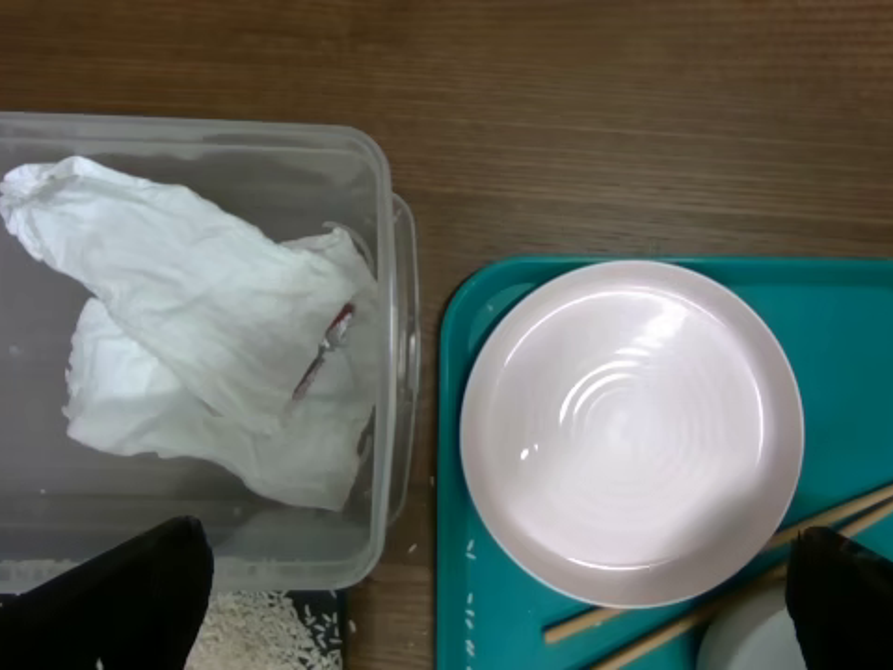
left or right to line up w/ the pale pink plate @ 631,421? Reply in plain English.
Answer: Aligning the TCP with the pale pink plate @ 631,421 requires a shift to the right.
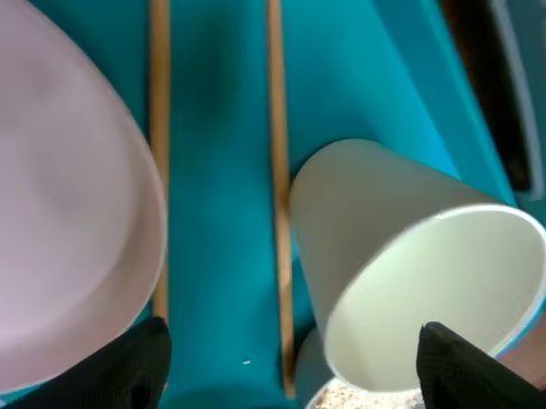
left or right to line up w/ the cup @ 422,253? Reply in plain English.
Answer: Aligning the TCP with the cup @ 422,253 requires a shift to the right.
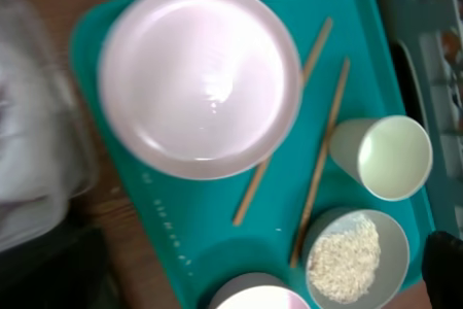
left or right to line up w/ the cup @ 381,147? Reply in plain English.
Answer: Aligning the TCP with the cup @ 381,147 requires a shift to the right.
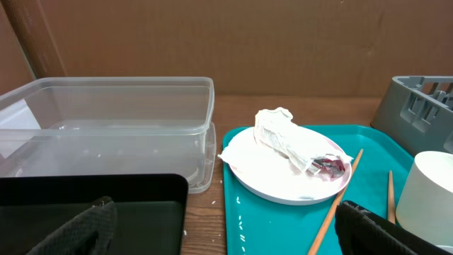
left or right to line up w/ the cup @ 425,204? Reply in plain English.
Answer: Aligning the TCP with the cup @ 425,204 requires a shift to the right.
